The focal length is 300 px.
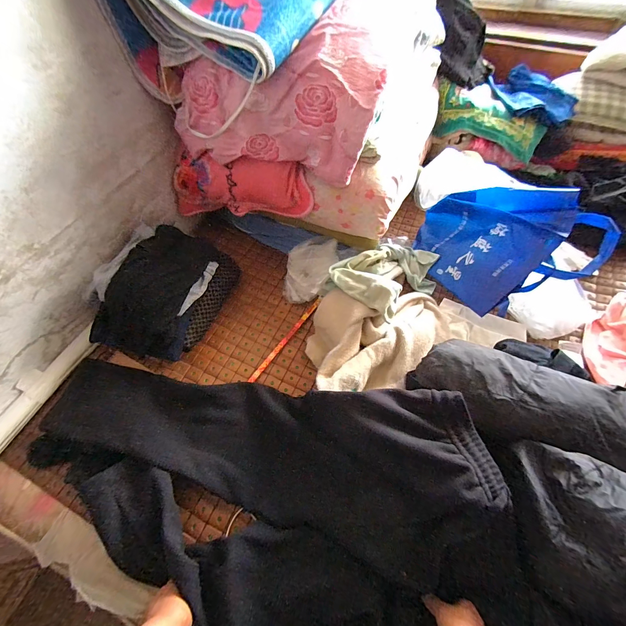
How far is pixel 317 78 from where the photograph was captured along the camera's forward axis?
58.4 centimetres

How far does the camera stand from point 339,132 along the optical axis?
61.6 cm

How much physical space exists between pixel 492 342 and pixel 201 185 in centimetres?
89.7

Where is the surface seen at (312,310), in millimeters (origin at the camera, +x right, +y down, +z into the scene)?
(-2, -8, 845)

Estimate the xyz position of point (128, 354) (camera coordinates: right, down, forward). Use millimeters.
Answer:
(-460, 104, 746)

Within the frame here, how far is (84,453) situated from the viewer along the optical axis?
2.068 ft

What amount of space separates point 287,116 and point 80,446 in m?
0.829

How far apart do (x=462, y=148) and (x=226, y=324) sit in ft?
3.423

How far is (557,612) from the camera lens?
429 millimetres

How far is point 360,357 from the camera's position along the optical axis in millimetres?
691

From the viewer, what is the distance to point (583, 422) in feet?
1.634

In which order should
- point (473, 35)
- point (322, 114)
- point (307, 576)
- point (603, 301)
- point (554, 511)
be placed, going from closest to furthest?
point (554, 511) < point (307, 576) < point (322, 114) < point (603, 301) < point (473, 35)

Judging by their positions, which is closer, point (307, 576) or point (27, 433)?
point (307, 576)

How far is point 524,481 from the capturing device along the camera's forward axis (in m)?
0.488

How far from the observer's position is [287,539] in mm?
559

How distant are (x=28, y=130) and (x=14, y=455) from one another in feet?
2.186

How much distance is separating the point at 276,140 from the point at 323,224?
0.233m

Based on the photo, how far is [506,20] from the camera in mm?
1261

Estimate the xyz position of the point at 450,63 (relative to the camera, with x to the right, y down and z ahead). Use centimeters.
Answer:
(49.1, -89.0, 106.8)

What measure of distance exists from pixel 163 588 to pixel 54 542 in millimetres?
246

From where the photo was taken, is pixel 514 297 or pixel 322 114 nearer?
pixel 322 114

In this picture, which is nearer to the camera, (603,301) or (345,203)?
(345,203)

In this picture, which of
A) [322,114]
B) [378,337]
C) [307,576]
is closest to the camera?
[307,576]
